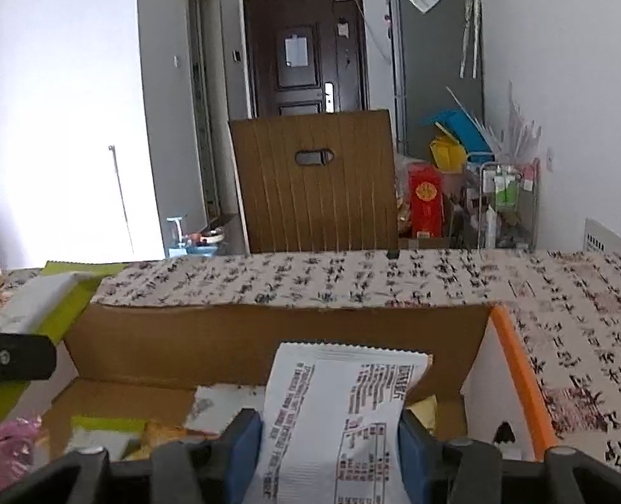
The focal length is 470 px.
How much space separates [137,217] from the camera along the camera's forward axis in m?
2.732

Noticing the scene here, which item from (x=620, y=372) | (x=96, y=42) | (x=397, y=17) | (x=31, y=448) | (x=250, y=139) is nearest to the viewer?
(x=31, y=448)

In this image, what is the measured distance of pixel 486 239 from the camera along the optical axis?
6.297 ft

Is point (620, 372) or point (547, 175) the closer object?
point (620, 372)

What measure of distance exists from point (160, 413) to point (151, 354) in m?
0.044

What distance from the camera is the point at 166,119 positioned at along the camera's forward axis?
284.6 centimetres

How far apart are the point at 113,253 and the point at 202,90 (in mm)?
1509

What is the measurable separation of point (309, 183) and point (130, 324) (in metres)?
0.833

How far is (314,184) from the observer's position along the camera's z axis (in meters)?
1.113

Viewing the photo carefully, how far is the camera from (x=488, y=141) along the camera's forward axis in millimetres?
2117

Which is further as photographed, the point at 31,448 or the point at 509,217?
the point at 509,217

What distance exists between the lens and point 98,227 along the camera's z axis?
2776mm

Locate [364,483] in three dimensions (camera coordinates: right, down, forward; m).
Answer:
(0.014, 0.062, 0.117)

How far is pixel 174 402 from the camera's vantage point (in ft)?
1.011

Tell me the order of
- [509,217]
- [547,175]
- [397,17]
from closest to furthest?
[547,175], [509,217], [397,17]

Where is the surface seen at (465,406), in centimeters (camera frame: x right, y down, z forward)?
(9.6, 9.4, 27.1)

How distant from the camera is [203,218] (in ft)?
11.390

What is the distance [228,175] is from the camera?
3922 millimetres

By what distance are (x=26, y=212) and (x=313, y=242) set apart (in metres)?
2.568

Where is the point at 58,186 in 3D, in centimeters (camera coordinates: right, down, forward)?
(-161.4, -45.8, 271.4)

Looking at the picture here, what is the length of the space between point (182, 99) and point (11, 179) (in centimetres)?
130.2

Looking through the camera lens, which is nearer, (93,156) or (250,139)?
(250,139)

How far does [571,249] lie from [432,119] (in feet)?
5.068
